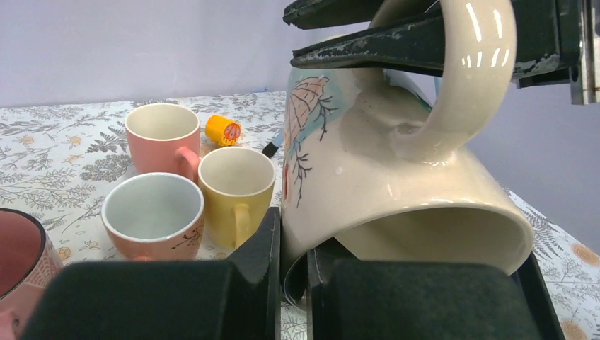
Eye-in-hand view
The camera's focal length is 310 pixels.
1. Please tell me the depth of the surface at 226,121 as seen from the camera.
The camera is separated from the surface at 226,121 by 18.7 in.
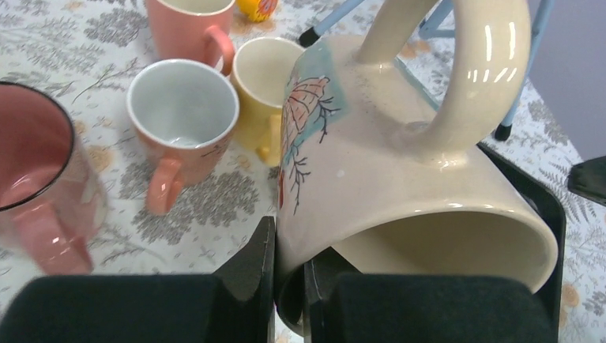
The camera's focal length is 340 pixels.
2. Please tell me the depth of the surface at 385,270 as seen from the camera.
The camera is separated from the surface at 385,270 by 6.0 in.
